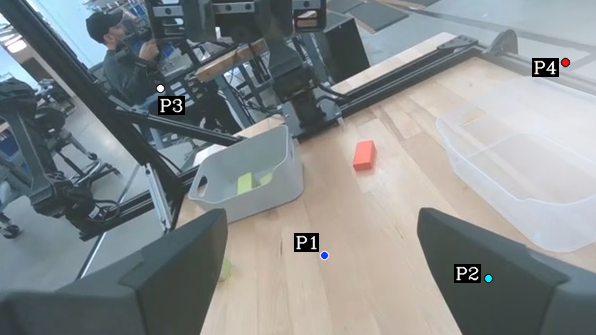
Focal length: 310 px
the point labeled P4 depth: 1.830 m
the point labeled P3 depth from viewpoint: 1.956 m
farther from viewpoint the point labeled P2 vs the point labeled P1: The point labeled P1
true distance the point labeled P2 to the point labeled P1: 0.361 m
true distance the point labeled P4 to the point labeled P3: 2.476 m
